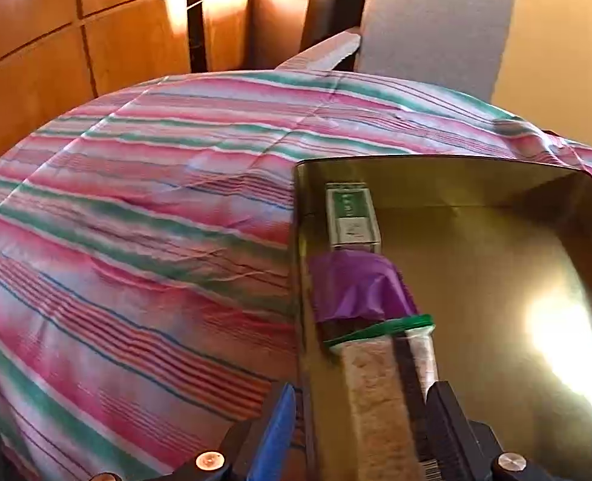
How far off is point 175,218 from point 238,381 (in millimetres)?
166

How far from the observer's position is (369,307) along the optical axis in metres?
0.20

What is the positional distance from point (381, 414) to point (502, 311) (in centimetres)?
12.5

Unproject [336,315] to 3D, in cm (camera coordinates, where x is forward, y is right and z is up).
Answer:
(19.7, 2.2, -4.0)

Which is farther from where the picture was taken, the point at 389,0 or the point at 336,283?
the point at 389,0

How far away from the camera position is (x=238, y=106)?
474 mm

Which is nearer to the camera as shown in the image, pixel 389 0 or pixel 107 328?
pixel 107 328

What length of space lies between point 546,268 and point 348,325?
0.18 meters

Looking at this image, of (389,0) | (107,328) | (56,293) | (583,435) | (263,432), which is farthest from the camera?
(389,0)

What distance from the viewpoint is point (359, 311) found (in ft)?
0.65

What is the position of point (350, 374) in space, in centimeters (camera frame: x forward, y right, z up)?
(17.1, 2.6, -6.5)

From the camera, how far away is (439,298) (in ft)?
0.75

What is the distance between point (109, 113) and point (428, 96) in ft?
1.56

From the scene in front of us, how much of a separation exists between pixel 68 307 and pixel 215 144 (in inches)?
9.24

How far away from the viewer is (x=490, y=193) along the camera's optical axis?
0.944 feet

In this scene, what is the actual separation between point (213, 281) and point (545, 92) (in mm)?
912

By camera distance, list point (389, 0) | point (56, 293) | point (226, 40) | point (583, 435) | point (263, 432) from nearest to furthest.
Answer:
1. point (263, 432)
2. point (583, 435)
3. point (56, 293)
4. point (389, 0)
5. point (226, 40)

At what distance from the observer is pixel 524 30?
2.232 ft

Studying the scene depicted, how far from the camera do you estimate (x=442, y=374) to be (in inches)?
7.46

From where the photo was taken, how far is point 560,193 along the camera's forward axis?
27.7cm

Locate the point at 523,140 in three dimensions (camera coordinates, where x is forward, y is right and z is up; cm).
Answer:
(38.3, 27.0, 13.3)

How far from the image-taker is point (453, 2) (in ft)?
2.40

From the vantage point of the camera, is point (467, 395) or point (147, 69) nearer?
point (467, 395)
